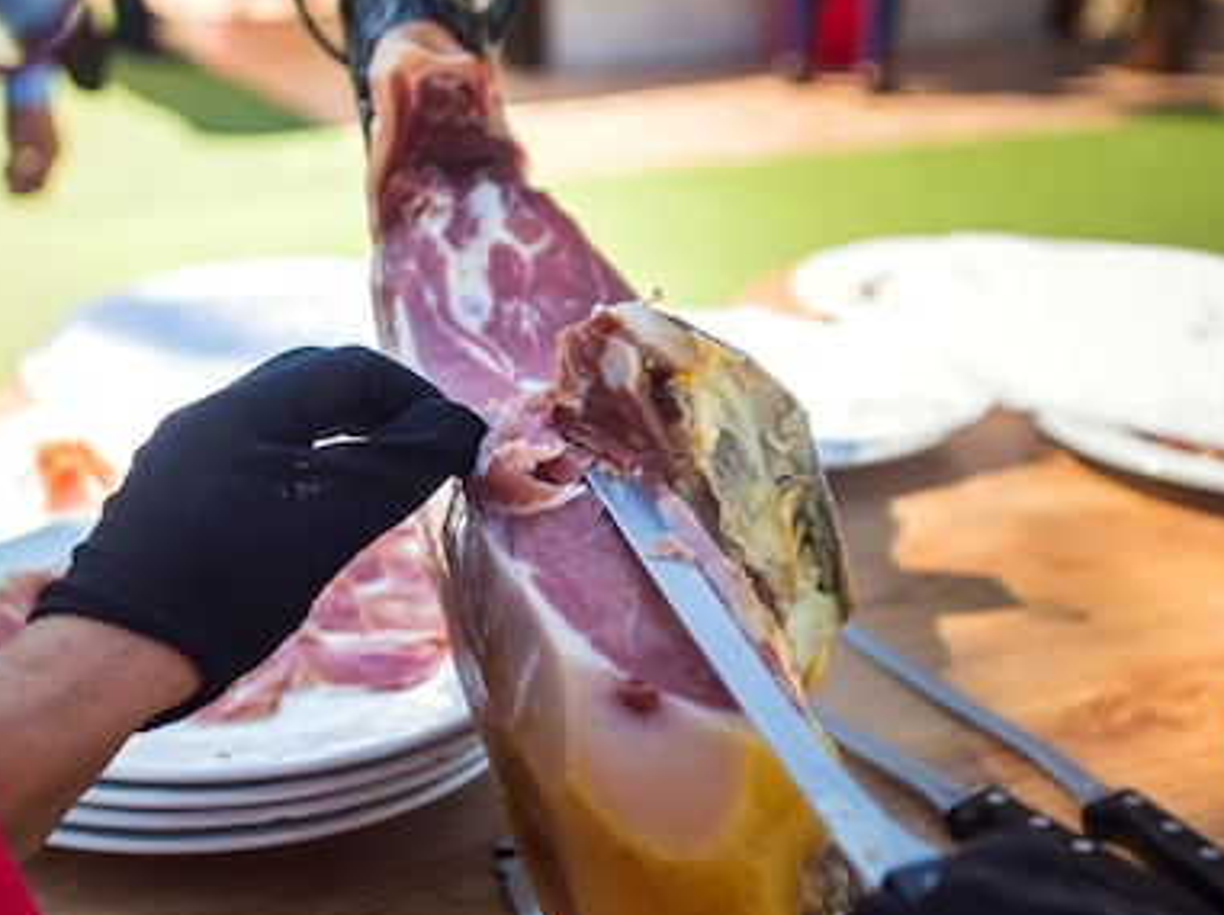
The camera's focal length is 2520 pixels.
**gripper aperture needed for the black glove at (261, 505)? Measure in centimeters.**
9.6 cm

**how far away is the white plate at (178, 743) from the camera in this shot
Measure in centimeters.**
113.5 cm

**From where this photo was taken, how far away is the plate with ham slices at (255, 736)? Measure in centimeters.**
113.4 cm

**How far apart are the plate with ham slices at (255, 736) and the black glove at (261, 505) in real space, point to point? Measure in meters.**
0.128 m

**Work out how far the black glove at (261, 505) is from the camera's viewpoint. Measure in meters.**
1.057 m

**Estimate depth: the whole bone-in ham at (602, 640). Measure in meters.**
0.993 m

